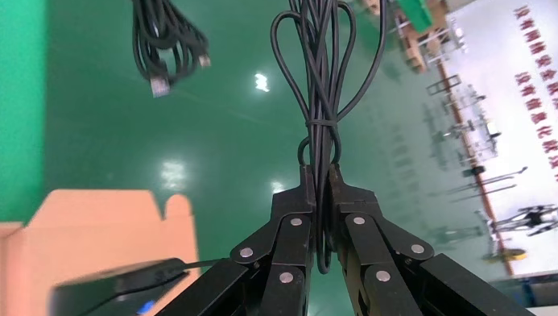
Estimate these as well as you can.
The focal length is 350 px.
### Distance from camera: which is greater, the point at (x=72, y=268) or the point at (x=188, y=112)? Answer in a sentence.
The farther one is the point at (x=188, y=112).

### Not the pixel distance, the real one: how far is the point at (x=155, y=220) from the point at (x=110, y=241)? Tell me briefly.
About 0.070 metres apart.

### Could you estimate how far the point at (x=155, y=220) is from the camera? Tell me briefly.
0.533 metres from the camera.

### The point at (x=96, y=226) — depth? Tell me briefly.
0.474 metres or so.

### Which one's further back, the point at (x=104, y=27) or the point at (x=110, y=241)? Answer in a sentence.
I think the point at (x=104, y=27).

